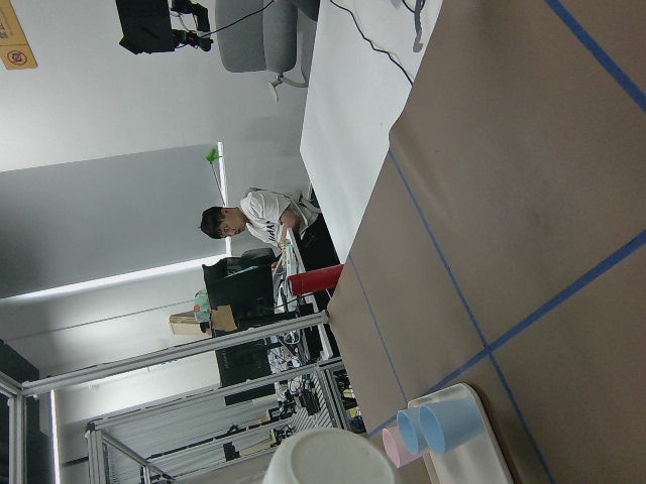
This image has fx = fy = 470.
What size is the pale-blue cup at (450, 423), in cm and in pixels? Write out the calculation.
Real size ≈ 10.2 cm
Edge pixels: (422, 433), (480, 414)
Size in pixels = sqrt((480 - 422)^2 + (433 - 414)^2) = 61 px
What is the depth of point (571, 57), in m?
0.451
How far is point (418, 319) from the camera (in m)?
0.888
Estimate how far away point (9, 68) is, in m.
2.471
